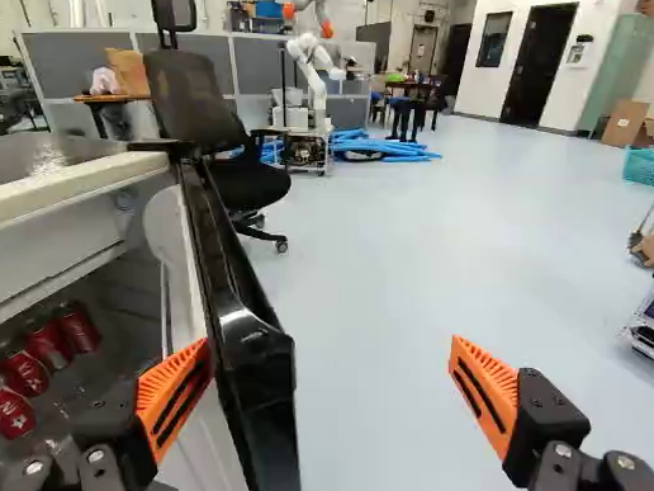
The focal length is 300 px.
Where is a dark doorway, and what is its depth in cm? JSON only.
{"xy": [536, 64], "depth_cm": 575.7}
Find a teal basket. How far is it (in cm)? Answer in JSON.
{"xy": [653, 165], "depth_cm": 314.4}
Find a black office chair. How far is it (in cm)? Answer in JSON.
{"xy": [205, 113], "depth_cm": 152.0}
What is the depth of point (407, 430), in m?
0.93
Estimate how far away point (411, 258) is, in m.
1.80
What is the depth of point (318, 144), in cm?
301.0
